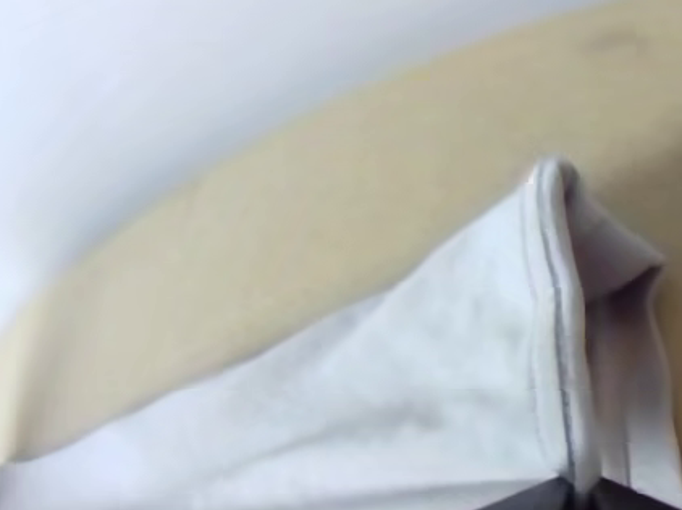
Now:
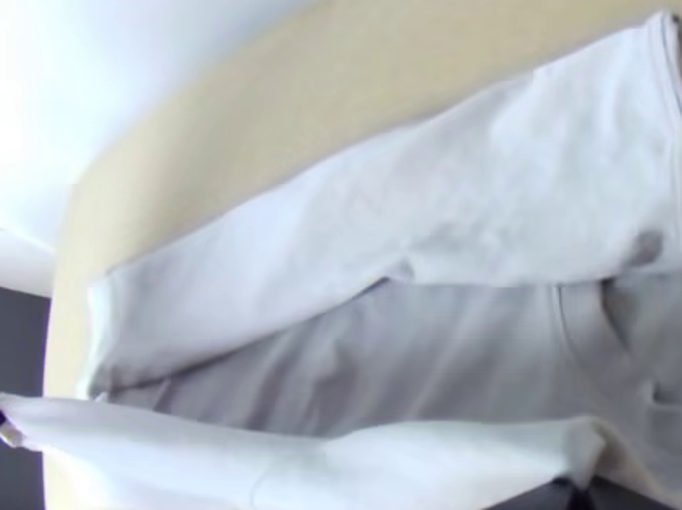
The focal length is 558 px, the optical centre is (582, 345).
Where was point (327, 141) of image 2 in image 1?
[179, 377]
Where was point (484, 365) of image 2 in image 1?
out of view
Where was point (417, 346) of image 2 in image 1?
out of view
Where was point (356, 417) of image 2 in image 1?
out of view
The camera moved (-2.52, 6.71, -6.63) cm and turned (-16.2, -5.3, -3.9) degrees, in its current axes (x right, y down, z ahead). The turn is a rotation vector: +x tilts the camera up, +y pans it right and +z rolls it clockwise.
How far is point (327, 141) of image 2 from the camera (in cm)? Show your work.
In image 1: (179, 377)
Lens distortion: too large to triangulate
Depth by eye ~ 32.0 cm
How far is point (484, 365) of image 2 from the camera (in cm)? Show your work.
In image 1: out of view, so can't triangulate
Depth by eye ~ 25.0 cm
